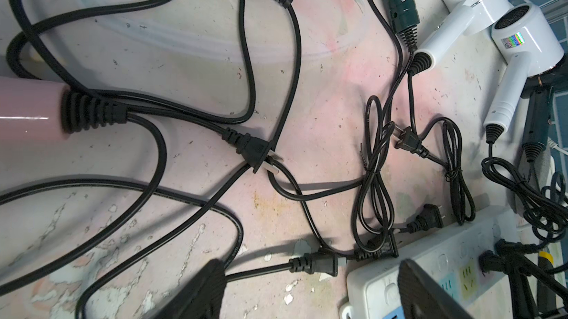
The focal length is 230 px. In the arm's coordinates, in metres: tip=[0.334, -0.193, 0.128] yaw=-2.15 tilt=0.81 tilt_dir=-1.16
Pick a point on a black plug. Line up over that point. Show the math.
Black plug: pixel (429, 220)
Spot straight below the gripper: (244, 218)
Gap right in the image ~ 0.217 m
Gap up in the image ~ -0.017 m
Image right, in the arm's axes = (cos(yaw), sin(yaw)) = (cos(-2.15), sin(-2.15)) = (-0.547, -0.837)
Image up, in the arm's axes = (-sin(yaw), cos(yaw)) = (0.837, -0.547)
Move = gap right * image right + gap up * image up = 0.217 * (-0.547, -0.837) + (-0.017) * (0.837, -0.547) = (-0.133, -0.172) m
Target = tip + move = (0.334, -0.193) + (-0.133, -0.172) = (0.201, -0.365) m
Length of the move = sqrt((-0.133)**2 + (-0.172)**2) = 0.217 m
Lined up to begin with (within 0.02 m)? 0.217 >= 0.02, so no
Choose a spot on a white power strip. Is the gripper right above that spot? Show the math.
White power strip: pixel (445, 253)
Spot straight below the gripper: (244, 218)
Gap right in the image ~ 0.220 m
Gap up in the image ~ -0.048 m
Image right, in the arm's axes = (cos(yaw), sin(yaw)) = (cos(-2.15), sin(-2.15)) = (-0.547, -0.837)
Image up, in the arm's axes = (-sin(yaw), cos(yaw)) = (0.837, -0.547)
Move = gap right * image right + gap up * image up = 0.220 * (-0.547, -0.837) + (-0.048) * (0.837, -0.547) = (-0.161, -0.158) m
Target = tip + move = (0.334, -0.193) + (-0.161, -0.158) = (0.173, -0.351) m
Length of the move = sqrt((-0.161)**2 + (-0.158)**2) = 0.226 m
Lined up (within 0.02 m)? 0.226 >= 0.02, so no
